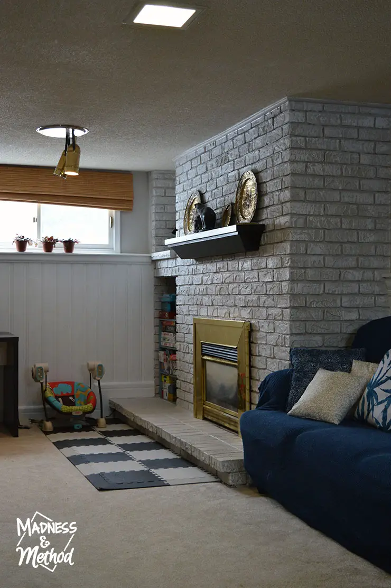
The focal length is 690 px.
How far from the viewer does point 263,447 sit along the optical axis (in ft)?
12.1

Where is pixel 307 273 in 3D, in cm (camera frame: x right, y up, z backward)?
(69, 13, -425)

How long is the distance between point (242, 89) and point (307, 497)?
7.51ft

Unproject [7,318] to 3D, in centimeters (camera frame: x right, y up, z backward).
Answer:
(-171, -22, -627)

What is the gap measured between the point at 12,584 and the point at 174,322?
12.4ft

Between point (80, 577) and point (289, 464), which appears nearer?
point (80, 577)

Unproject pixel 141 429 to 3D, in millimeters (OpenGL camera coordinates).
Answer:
(-443, -1121, -5699)

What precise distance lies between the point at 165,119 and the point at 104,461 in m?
2.36

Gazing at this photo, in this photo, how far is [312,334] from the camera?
4258 mm

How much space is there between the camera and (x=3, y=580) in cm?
271

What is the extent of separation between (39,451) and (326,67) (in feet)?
10.8

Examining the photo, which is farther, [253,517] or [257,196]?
[257,196]

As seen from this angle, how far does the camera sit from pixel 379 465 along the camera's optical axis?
2803 mm

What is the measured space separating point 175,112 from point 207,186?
40.5 inches

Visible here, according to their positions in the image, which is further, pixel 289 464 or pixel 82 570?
pixel 289 464

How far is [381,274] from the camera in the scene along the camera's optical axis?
4.38 meters

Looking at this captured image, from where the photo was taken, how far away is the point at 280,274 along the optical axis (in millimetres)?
4316

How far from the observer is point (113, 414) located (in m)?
6.47

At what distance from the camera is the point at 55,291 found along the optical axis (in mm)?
6414

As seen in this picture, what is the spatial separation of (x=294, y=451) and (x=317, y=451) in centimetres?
21

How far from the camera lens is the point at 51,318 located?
639 centimetres

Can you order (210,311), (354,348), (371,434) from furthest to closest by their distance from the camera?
(210,311), (354,348), (371,434)

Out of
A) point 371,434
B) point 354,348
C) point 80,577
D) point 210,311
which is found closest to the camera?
point 80,577
